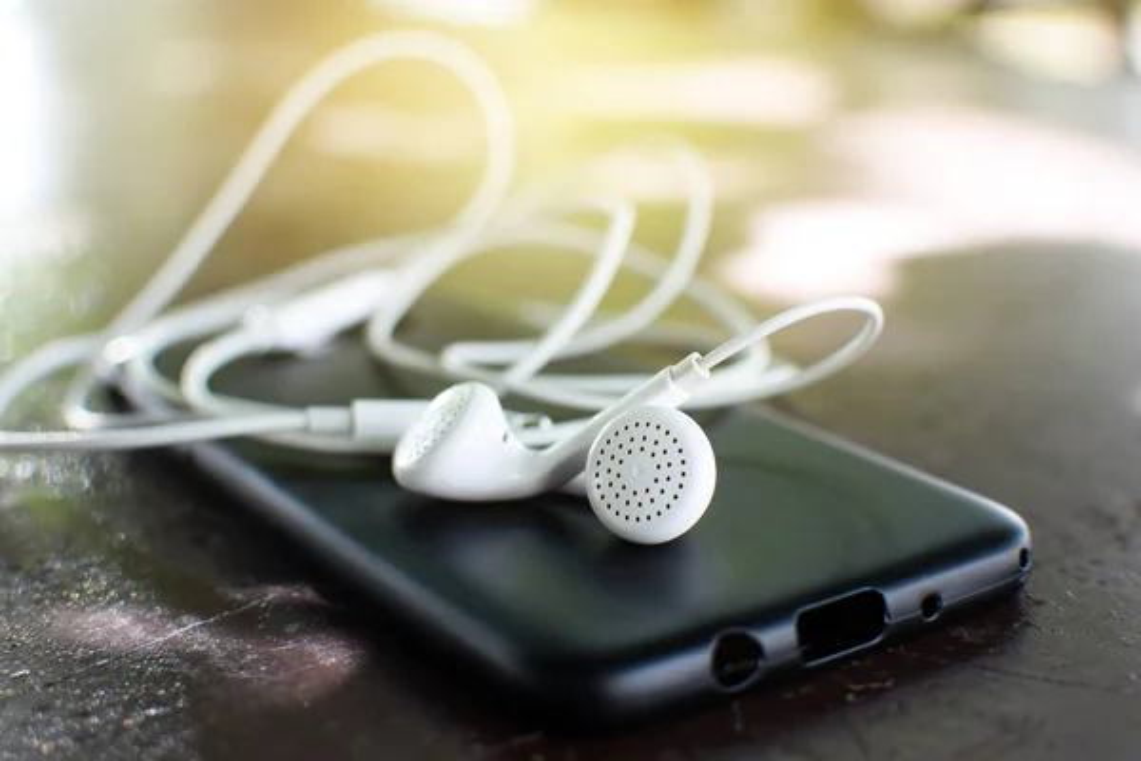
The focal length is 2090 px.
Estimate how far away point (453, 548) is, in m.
0.268
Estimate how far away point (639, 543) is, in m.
0.266
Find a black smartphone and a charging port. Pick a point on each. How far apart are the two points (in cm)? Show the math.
Black smartphone: pixel (615, 598), depth ≈ 25.4 cm
Charging port: pixel (841, 626), depth ≈ 26.1 cm
Difference in the image plane ≈ 2.9 cm
Depth difference = 26.1 - 25.4 = 0.7 cm
Distance = √(difference in the image plane² + depth difference²) = √(2.9² + 0.7²) = 3.0 cm
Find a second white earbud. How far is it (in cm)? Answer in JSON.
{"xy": [651, 474], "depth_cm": 26.6}
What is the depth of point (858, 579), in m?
0.261
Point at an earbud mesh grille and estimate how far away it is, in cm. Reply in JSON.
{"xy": [639, 470], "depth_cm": 26.7}
